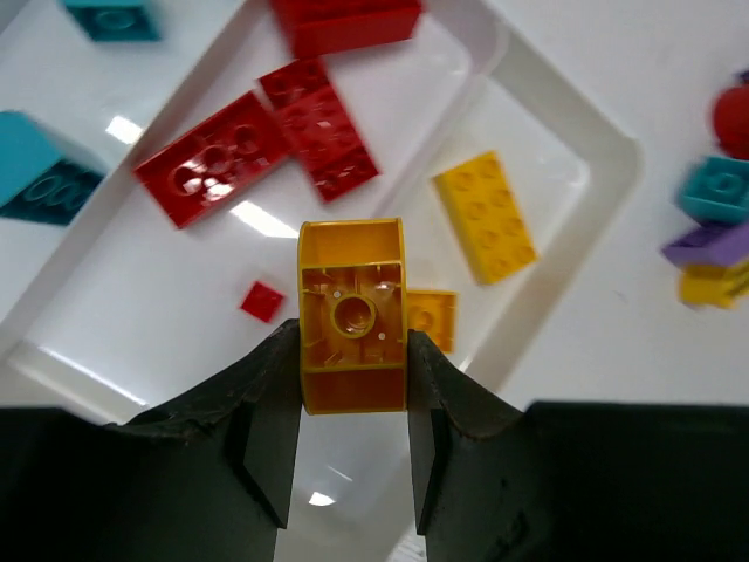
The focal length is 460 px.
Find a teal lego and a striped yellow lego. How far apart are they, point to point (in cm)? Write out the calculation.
Teal lego: pixel (50, 176), depth ≈ 15.9 cm
Striped yellow lego: pixel (474, 190), depth ≈ 23.3 cm
Difference across the image ≈ 16.5 cm
Depth difference = 23.3 - 15.9 = 7.4 cm
Total distance = √(difference across the image² + depth difference²) = √(16.5² + 7.4²) = 18.1 cm
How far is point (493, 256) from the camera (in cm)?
23.8
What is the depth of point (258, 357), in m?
0.111
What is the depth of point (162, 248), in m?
0.218
